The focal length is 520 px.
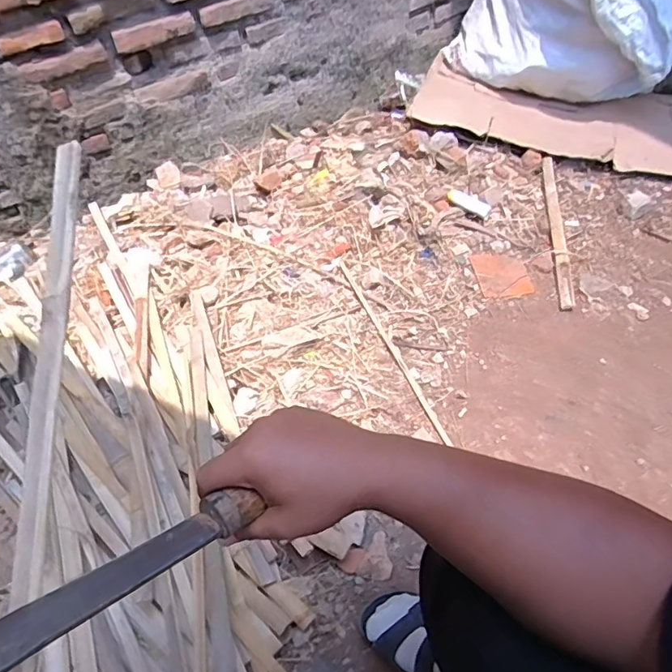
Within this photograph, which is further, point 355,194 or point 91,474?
point 355,194

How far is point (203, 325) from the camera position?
1115 millimetres

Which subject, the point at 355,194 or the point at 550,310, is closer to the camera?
the point at 550,310

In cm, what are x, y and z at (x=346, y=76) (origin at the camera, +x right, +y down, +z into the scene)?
(3.7, -82.1, 172.0)

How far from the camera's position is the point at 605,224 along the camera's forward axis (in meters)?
1.36

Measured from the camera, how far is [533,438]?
0.96m

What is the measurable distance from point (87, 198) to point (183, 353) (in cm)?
65.4

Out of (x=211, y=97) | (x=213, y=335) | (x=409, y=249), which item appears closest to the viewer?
(x=213, y=335)

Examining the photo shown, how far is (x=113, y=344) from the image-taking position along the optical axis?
3.630 ft

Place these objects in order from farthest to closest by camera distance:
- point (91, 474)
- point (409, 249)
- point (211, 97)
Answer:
1. point (211, 97)
2. point (409, 249)
3. point (91, 474)

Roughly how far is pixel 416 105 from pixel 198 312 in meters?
1.08

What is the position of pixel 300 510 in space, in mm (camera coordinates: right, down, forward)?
(-24, 119, 349)

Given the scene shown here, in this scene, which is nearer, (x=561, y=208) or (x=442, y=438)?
(x=442, y=438)

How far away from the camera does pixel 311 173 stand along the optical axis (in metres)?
1.53

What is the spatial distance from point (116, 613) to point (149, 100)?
124.0 centimetres

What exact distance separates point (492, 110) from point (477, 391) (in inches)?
40.30

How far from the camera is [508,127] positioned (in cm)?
162.8

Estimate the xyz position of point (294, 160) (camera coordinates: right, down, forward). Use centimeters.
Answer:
(-11.9, -51.5, 158.5)

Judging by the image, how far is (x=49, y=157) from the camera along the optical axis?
134.4 centimetres

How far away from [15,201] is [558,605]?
4.846ft

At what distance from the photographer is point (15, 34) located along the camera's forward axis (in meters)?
1.22

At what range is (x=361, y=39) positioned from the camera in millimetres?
1696

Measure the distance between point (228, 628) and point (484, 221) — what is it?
3.622ft
